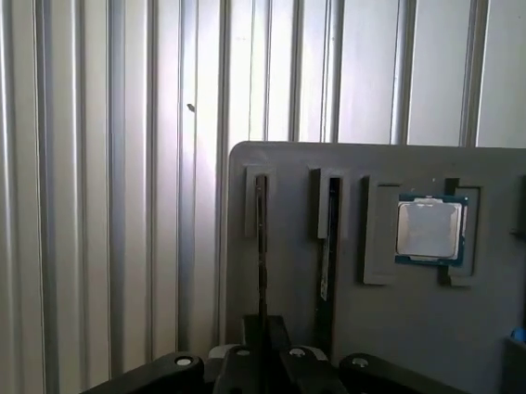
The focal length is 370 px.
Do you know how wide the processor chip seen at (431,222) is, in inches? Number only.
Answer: 1.3
